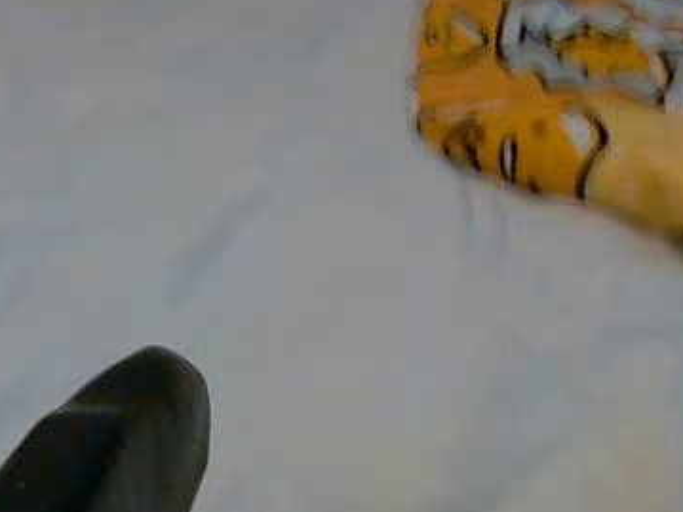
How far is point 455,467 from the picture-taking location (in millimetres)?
271

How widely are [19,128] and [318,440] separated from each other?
0.942 ft

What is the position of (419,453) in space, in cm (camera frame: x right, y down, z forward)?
(2.9, 7.2, 27.4)

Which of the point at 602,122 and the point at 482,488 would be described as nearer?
the point at 482,488

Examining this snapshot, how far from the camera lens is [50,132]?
458 millimetres

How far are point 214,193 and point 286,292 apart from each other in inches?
3.64

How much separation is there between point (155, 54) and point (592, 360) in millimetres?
389

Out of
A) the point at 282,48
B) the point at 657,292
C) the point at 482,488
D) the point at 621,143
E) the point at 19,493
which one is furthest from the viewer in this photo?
the point at 282,48

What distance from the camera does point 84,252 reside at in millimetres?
361

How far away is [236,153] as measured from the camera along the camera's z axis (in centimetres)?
44.7

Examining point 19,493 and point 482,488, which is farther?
point 482,488

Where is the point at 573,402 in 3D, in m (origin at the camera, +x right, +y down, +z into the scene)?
(0.091, 0.058, 0.293)

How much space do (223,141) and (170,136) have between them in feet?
0.100

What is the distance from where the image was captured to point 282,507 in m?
0.259

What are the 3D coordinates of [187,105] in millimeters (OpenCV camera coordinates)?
(-94, -91, 496)

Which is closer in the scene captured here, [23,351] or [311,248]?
[23,351]

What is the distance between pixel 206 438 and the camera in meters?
0.105

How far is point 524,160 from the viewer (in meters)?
0.424

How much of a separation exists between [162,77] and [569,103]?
0.871ft

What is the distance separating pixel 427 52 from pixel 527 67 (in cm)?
7.5

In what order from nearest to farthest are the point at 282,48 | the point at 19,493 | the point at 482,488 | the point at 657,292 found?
the point at 19,493 → the point at 482,488 → the point at 657,292 → the point at 282,48

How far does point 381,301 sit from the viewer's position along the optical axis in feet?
1.110

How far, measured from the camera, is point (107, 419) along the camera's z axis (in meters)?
0.078
